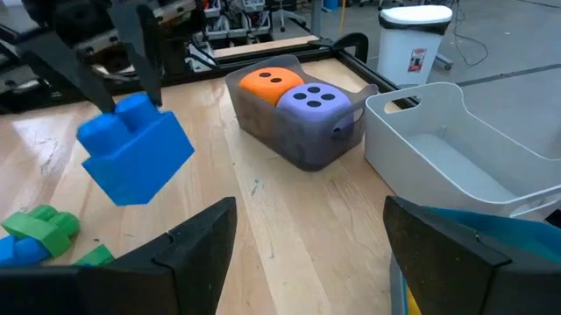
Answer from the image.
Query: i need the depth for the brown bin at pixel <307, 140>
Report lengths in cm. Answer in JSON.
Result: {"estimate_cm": 34.5}
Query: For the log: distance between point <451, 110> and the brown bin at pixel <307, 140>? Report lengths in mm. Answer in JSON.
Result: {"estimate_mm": 209}
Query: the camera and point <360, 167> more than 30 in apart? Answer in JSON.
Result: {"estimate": false}
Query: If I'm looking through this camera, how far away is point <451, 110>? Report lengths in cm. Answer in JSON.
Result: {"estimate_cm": 38.4}
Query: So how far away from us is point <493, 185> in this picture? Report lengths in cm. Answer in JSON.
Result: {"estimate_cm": 33.4}
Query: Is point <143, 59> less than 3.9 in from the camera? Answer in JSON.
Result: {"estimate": false}
